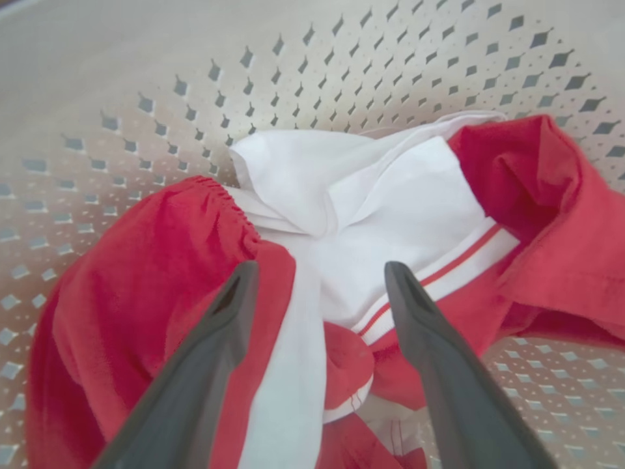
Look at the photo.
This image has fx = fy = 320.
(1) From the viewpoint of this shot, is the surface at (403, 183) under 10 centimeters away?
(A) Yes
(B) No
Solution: B
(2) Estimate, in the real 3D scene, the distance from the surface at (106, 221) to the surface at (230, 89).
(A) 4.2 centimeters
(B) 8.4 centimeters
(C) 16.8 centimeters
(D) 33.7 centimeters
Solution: B
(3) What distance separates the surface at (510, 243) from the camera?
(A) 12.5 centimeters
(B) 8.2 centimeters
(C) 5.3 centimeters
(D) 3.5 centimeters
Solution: A
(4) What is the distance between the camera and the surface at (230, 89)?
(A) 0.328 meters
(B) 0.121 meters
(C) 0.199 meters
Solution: B
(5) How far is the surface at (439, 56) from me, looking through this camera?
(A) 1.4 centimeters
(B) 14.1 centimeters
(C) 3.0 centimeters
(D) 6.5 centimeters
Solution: B
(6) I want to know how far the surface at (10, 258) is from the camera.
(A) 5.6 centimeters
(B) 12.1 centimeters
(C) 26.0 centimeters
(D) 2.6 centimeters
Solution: B
